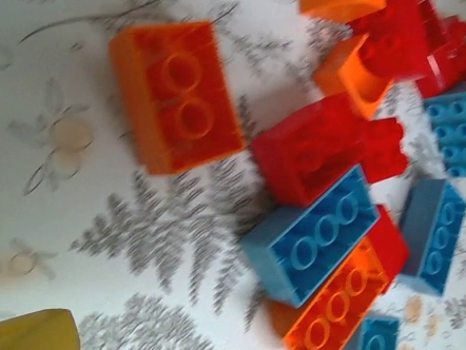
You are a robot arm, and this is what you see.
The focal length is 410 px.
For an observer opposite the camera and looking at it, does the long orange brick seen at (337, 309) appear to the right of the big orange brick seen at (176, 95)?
no
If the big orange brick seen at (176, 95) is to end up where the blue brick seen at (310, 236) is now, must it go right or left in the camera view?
right
